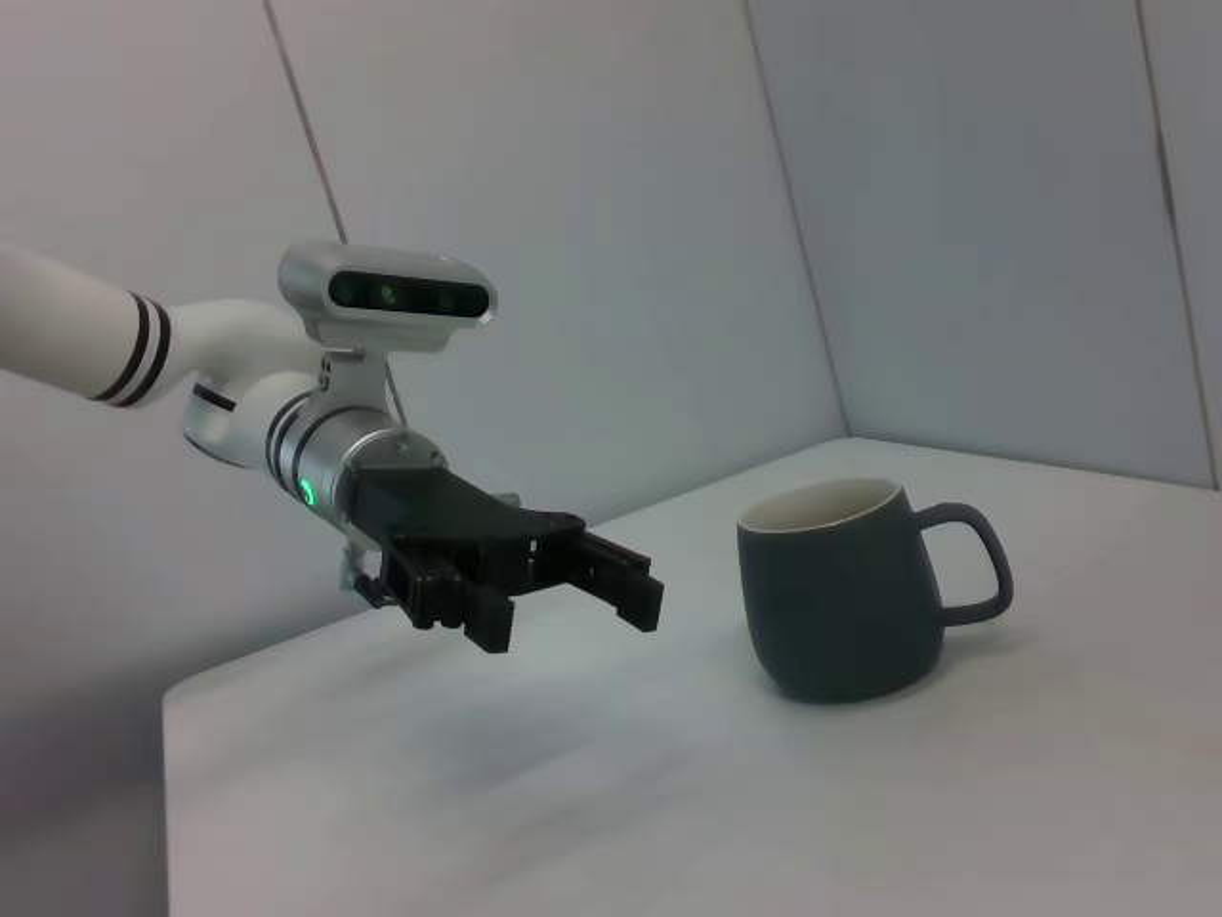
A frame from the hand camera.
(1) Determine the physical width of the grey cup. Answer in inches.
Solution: 5.2 inches
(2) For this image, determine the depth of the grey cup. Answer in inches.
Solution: 20.6 inches
